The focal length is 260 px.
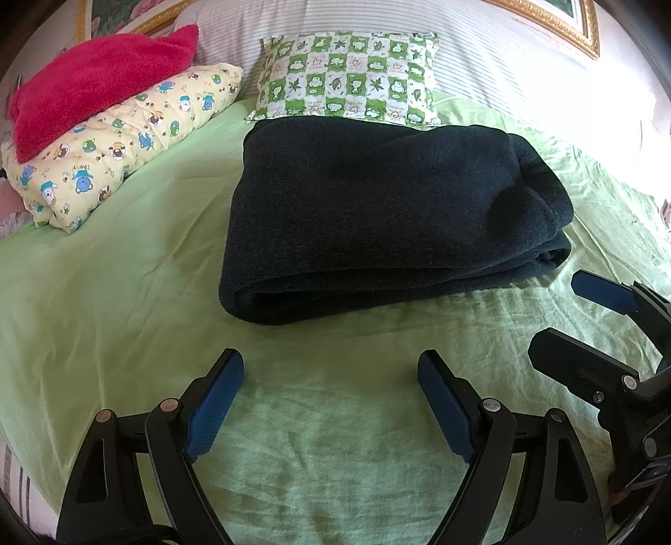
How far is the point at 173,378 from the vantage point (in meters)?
0.111

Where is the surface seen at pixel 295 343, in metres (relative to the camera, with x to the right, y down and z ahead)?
(-0.018, 0.032, 0.129)

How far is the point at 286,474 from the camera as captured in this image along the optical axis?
84mm

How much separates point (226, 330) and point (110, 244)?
0.604ft

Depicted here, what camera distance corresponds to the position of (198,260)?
0.171 meters

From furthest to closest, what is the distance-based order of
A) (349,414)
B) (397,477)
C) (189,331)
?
(189,331) > (349,414) > (397,477)

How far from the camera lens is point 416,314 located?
0.140 meters

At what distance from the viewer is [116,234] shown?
0.199 meters

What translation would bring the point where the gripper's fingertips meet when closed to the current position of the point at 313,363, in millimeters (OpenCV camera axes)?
(-8, 6, -9)

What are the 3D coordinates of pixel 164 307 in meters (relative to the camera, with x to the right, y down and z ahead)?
(-0.107, 0.018, 0.142)

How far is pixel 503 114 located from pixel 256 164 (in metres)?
0.570

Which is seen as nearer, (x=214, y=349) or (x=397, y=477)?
(x=397, y=477)

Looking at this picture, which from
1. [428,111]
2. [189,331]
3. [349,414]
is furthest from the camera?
[428,111]

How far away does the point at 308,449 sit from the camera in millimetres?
92

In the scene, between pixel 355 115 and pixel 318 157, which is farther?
pixel 355 115

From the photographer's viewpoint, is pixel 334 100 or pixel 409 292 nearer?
pixel 409 292

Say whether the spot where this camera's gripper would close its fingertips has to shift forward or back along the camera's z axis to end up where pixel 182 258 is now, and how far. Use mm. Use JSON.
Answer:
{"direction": "forward", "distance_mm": 42}

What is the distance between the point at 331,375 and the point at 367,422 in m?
0.029

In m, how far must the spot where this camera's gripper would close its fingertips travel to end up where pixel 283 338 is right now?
0.024

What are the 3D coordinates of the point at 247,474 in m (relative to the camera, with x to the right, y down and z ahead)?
(-0.035, 0.082, 0.082)

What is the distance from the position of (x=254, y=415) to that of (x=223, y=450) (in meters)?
0.024

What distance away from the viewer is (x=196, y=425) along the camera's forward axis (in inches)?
2.53

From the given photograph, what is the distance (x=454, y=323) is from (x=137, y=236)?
10.58 inches

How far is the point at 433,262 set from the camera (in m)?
0.118

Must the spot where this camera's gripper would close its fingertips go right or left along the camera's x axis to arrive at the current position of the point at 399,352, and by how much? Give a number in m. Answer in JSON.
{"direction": "right", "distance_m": 0.036}

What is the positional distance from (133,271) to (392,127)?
0.763 ft

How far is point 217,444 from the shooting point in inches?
3.56
